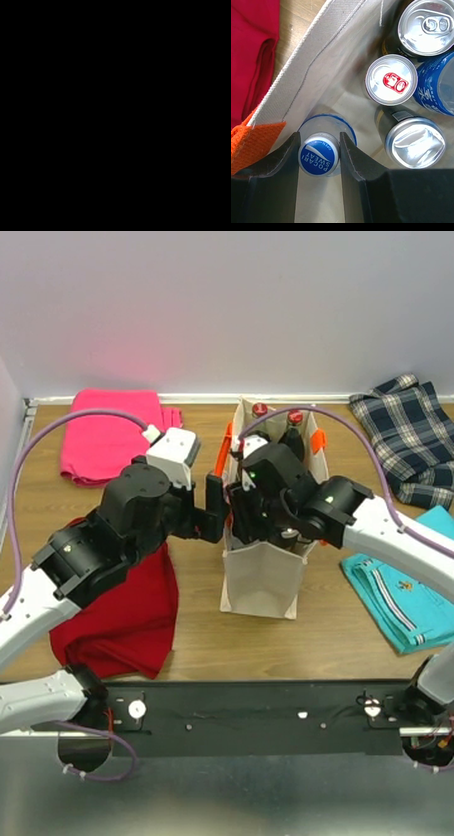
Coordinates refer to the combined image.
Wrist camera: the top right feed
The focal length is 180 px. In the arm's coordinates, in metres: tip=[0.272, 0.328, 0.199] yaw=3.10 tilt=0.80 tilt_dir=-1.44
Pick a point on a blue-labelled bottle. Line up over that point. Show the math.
Blue-labelled bottle: pixel (447, 88)
Spot straight below the gripper: (320, 136)
Error right in the picture ~ 0.103 m
Error up in the picture ~ 0.038 m
Picture right, in the arm's axes = (cos(yaw), sin(yaw)) = (cos(3.10), sin(3.10)) = (-0.999, 0.042)
Picture up, in the arm's axes = (-sin(yaw), cos(yaw)) = (-0.042, -0.999)
Move = error right * picture right + error up * picture up = 0.103 * (-0.999, 0.042) + 0.038 * (-0.042, -0.999) = (-0.104, -0.034) m
Target = tip + move = (0.272, 0.328) + (-0.104, -0.034) = (0.168, 0.294) m
Length of the move = sqrt((-0.104)**2 + (-0.034)**2) = 0.109 m
Lined up to begin with (within 0.02 m)? 0.109 >= 0.02, so no
